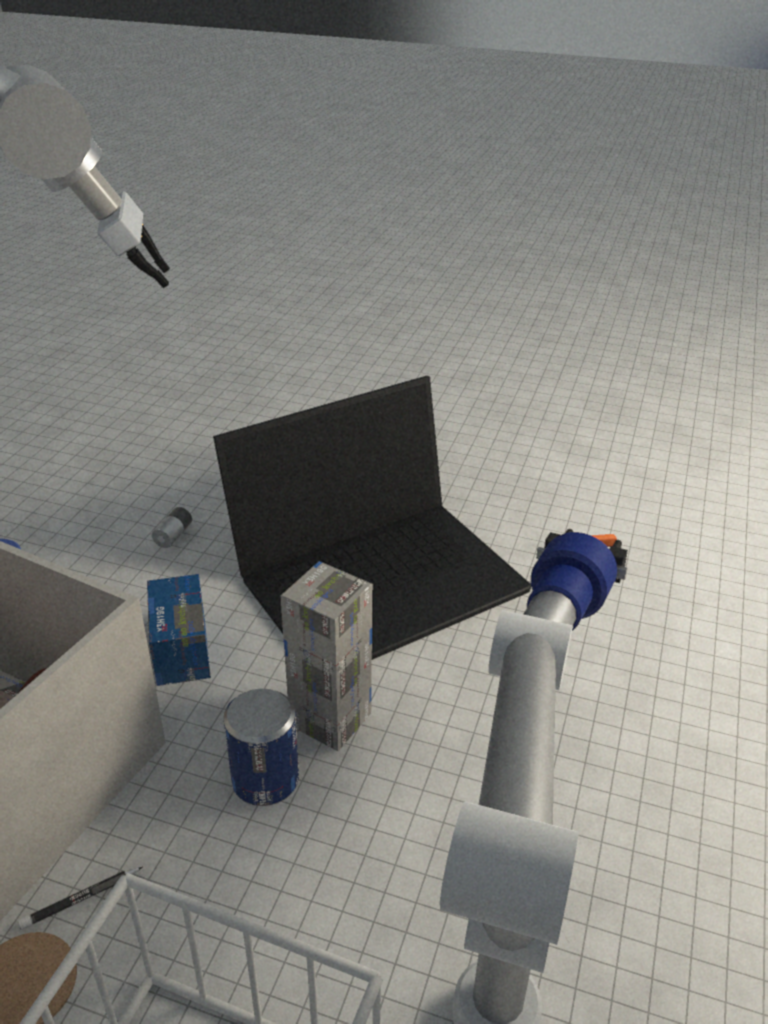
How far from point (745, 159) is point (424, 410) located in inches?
90.04

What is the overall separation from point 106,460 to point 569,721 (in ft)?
2.887

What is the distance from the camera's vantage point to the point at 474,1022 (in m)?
0.789

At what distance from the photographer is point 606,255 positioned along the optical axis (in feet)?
7.707

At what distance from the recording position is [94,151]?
3.691ft

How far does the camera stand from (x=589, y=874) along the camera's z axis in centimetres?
94.3

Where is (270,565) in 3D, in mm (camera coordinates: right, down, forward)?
(-160, 75, 1313)

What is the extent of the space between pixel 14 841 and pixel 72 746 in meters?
0.098

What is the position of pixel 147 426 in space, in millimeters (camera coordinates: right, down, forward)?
(-416, -151, 1642)

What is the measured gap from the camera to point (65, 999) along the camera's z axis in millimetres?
831

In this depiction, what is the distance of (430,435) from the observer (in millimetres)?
1389

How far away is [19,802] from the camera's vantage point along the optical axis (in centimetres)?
86.8

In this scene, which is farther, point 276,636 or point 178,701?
point 276,636

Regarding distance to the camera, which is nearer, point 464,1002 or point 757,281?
point 464,1002

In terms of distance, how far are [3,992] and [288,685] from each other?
1.297 feet

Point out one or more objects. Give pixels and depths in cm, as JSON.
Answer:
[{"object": "battery", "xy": [172, 527], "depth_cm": 135.6}, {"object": "pen", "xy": [73, 899], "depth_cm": 90.3}]

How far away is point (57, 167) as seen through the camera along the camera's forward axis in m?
1.090

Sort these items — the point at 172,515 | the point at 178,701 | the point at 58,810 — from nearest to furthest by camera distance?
the point at 58,810 → the point at 178,701 → the point at 172,515
